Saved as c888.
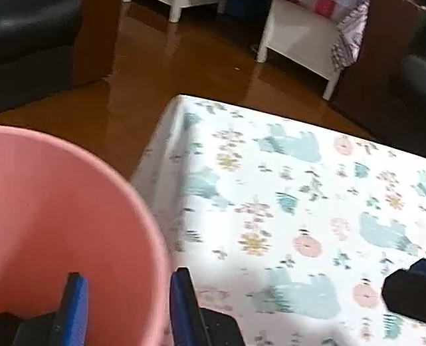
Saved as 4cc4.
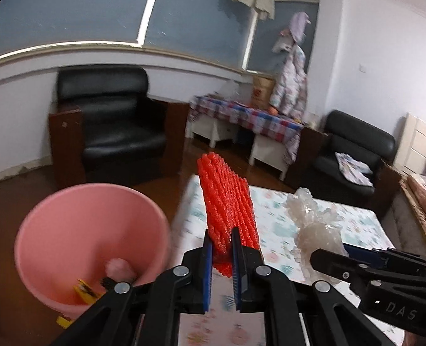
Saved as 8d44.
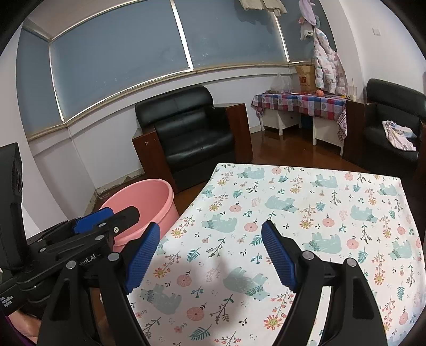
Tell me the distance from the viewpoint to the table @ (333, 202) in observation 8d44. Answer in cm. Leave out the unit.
25.0

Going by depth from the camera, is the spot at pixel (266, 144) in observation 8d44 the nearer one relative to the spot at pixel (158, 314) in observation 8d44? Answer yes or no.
no

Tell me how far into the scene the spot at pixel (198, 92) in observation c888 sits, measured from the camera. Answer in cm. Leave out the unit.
146.6

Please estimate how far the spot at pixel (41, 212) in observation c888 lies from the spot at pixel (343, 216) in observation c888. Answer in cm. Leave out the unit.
23.8

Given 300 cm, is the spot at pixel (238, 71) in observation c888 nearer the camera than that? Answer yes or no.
yes

